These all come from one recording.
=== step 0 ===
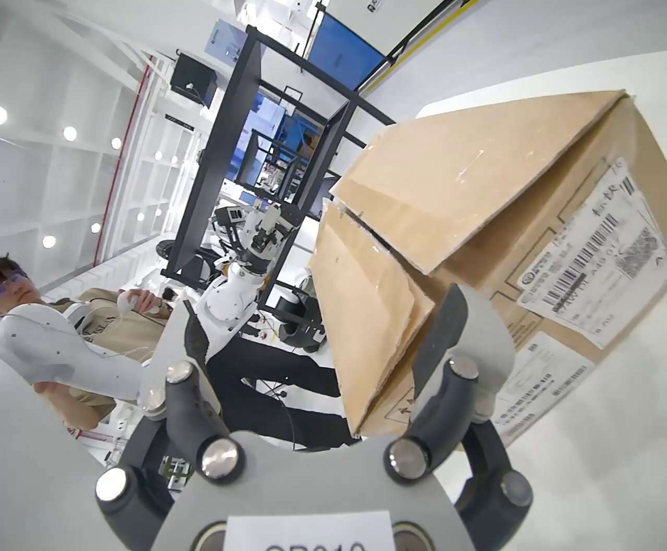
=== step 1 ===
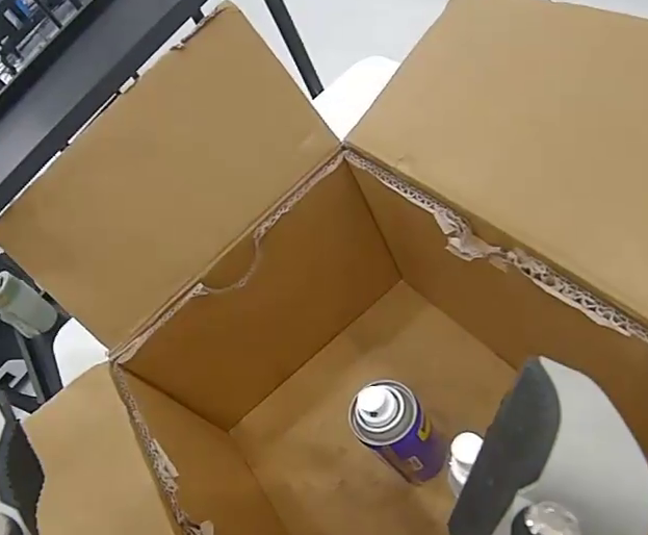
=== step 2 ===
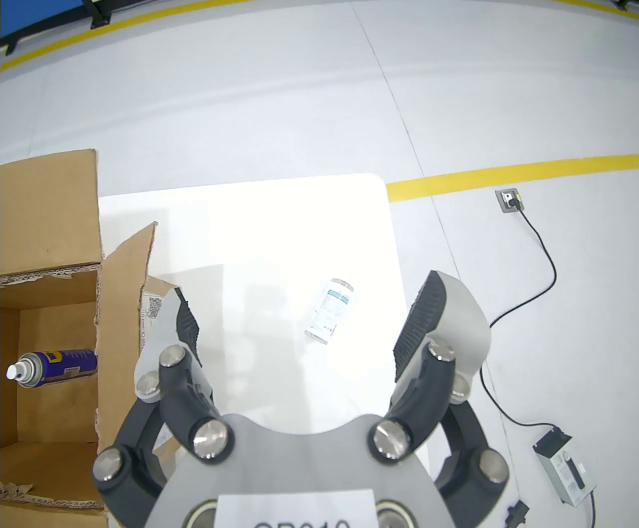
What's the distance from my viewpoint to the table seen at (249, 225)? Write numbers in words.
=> Forty-two centimetres
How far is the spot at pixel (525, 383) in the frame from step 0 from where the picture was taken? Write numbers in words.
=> Eighteen centimetres
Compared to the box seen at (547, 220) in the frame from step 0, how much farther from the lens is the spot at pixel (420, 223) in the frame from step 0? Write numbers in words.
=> Four centimetres
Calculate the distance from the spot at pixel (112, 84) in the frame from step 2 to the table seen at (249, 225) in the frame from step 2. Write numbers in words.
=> One hundred seventy-three centimetres
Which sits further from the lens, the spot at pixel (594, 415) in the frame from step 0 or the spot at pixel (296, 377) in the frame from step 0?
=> The spot at pixel (296, 377) in the frame from step 0
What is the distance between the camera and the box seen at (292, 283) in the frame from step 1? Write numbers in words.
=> Forty-two centimetres
